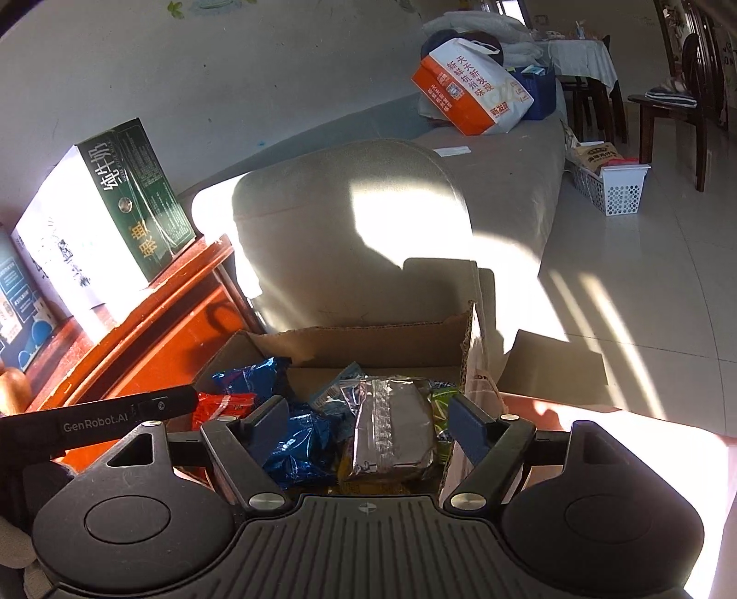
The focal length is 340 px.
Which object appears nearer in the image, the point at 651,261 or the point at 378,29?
the point at 651,261

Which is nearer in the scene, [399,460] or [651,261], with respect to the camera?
[399,460]

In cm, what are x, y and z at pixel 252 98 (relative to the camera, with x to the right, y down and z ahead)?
(-33.3, -62.9, 79.2)

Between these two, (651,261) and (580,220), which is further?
(580,220)

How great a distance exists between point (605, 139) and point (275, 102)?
2.22 m

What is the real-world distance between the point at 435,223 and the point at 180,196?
690mm

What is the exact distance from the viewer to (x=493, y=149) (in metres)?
0.83

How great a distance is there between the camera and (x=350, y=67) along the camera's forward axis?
1.06m

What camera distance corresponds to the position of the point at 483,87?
886mm

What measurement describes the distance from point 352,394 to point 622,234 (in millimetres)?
1171

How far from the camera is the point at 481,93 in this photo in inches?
35.07

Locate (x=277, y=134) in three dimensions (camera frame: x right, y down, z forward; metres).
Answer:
(-0.269, -0.547, 0.888)

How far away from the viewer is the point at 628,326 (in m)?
0.67

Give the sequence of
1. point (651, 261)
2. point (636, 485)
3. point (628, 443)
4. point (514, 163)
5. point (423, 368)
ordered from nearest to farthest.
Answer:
point (636, 485) < point (628, 443) < point (423, 368) < point (514, 163) < point (651, 261)

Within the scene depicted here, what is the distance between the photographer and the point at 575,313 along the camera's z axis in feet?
2.51

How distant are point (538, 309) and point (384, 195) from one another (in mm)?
706

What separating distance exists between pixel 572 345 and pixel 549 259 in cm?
38.4

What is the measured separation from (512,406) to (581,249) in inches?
36.29

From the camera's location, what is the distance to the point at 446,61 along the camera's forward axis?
875 millimetres

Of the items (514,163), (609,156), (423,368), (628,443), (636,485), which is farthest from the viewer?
(609,156)

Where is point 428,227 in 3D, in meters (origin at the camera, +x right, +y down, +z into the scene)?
(0.048, -0.075, 0.271)

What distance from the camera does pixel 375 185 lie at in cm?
26.3

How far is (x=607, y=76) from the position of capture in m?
1.29
